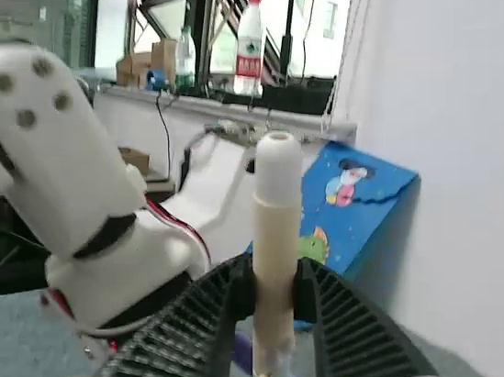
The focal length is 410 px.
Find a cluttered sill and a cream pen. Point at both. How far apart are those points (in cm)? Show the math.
Cluttered sill: pixel (197, 111), depth ~ 109.8 cm
Cream pen: pixel (276, 212), depth ~ 11.1 cm
Gap across the image ~ 33.9 cm
Depth gap = 109.8 - 11.1 = 98.7 cm
Straight-line distance = sqrt(gap across the image**2 + depth gap**2) = sqrt(33.9**2 + 98.7**2) = 104.4 cm
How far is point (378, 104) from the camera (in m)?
0.616
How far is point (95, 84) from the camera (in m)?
2.091
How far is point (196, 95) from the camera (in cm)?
114.7
